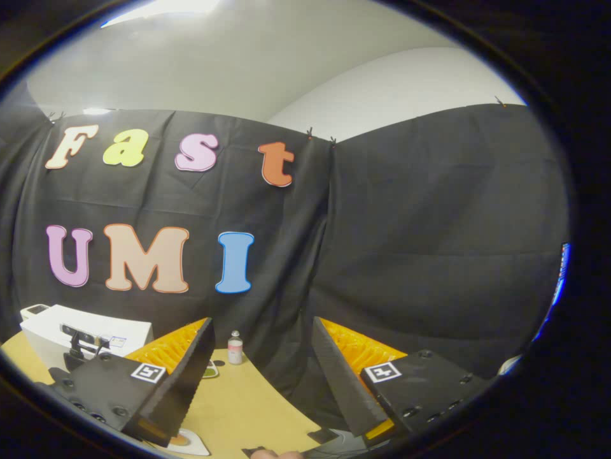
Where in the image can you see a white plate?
(186, 442)

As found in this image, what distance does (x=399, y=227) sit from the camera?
76.6 centimetres

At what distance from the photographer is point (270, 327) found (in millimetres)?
933

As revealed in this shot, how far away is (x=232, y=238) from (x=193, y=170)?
1.292 ft

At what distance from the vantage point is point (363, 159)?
0.982 metres

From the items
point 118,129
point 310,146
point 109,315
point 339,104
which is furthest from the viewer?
point 339,104

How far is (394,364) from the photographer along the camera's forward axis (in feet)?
0.222

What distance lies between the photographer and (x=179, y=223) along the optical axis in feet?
2.380

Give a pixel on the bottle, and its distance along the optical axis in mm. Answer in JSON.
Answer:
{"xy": [235, 348], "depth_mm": 670}

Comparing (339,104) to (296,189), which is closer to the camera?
(296,189)

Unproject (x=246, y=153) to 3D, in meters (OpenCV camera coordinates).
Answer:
(-0.277, -0.433, 0.920)

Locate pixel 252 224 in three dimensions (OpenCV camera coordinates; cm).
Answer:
(-24.1, -2.5, 90.7)

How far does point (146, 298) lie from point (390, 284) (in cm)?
99.2

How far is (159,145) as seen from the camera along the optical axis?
0.687m

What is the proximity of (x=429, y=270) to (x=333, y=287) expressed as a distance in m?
0.469

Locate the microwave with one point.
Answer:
(49, 325)

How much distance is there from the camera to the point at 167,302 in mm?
654

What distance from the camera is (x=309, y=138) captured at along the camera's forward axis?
113.4 centimetres

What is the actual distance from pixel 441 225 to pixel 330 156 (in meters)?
0.807
